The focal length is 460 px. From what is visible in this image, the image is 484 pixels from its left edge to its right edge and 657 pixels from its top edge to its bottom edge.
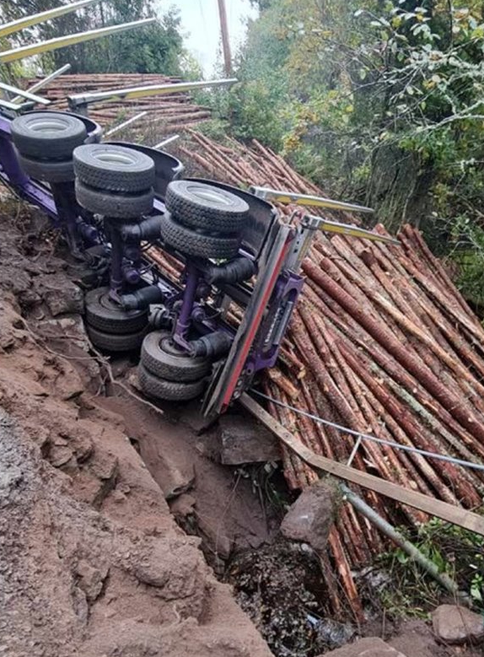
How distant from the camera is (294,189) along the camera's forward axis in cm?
719

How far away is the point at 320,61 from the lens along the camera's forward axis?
9.56 meters

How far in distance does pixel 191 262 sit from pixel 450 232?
386 centimetres

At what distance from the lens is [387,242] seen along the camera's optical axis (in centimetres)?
507

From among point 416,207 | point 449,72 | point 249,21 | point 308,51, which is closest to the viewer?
point 449,72

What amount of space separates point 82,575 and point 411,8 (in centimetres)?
725

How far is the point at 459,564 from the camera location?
3.11m

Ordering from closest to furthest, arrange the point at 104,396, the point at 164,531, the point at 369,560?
the point at 164,531 → the point at 369,560 → the point at 104,396

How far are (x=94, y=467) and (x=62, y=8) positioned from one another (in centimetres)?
639

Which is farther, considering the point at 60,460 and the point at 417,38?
the point at 417,38

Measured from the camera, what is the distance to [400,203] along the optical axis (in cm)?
620

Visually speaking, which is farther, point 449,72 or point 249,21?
point 249,21

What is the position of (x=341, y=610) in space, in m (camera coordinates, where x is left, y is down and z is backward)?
(-0.69, 1.92, -3.14)

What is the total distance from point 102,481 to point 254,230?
209 cm

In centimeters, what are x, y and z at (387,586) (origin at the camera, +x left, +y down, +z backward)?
(-101, 178, -315)

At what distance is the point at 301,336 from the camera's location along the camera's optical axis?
399 cm

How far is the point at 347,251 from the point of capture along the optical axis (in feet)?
16.0

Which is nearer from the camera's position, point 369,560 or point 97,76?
point 369,560

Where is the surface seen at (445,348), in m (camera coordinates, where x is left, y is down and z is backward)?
(-2.01, 0.20, -4.45)

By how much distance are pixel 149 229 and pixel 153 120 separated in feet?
21.2

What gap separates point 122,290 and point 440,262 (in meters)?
3.71

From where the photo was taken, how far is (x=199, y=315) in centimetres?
397

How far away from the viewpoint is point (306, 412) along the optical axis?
3.75 meters
